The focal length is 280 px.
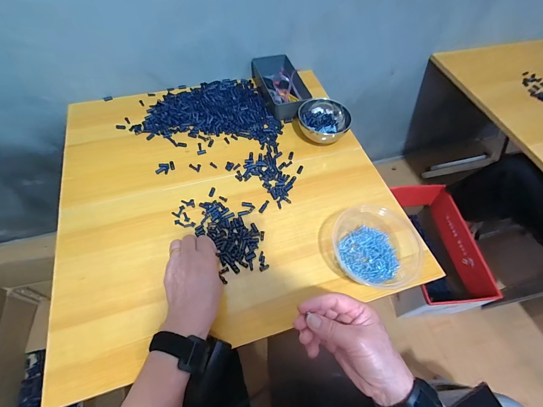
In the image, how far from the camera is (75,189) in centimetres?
50.6

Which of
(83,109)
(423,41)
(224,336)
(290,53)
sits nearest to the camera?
(224,336)

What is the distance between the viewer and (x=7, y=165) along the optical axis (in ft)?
2.32

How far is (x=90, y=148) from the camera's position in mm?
559

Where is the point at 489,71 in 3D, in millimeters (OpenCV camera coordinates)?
(637, -387, 817)

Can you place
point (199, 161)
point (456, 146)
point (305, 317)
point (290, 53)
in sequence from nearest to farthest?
point (305, 317) → point (199, 161) → point (290, 53) → point (456, 146)

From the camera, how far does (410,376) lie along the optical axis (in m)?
0.30

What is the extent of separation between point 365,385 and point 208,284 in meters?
0.22

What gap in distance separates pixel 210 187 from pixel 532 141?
87.7 centimetres

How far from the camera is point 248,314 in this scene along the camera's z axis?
1.351ft

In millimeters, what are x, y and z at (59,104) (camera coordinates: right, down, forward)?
(-466, -217, 615)

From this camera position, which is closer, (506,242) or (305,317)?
(305,317)

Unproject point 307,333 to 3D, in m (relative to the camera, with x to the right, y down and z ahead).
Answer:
(0.043, 0.155, 0.332)

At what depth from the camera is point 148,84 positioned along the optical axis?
651 mm

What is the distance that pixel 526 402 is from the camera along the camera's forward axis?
2.671 feet

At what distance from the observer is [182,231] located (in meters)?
0.48

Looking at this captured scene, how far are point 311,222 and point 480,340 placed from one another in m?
0.80

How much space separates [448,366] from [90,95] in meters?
1.21

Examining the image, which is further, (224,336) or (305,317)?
(224,336)

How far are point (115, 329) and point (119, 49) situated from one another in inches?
21.87

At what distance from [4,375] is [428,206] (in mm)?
1329

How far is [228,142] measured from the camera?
0.59 meters

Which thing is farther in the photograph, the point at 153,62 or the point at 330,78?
the point at 330,78
